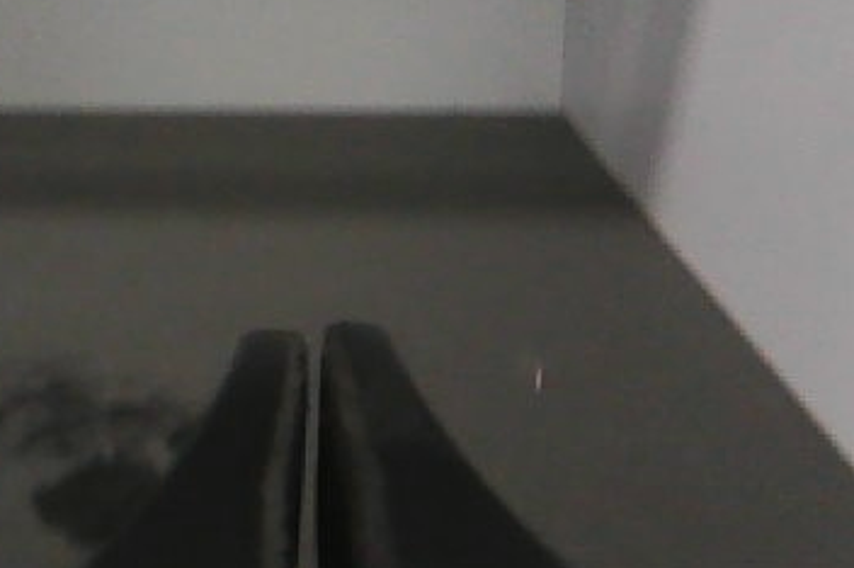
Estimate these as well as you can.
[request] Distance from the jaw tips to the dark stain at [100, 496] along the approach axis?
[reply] 0.226 metres
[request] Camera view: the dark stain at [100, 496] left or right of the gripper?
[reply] left
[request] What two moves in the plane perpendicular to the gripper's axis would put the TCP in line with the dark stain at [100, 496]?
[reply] 0.067 metres to the left, 0.190 metres down
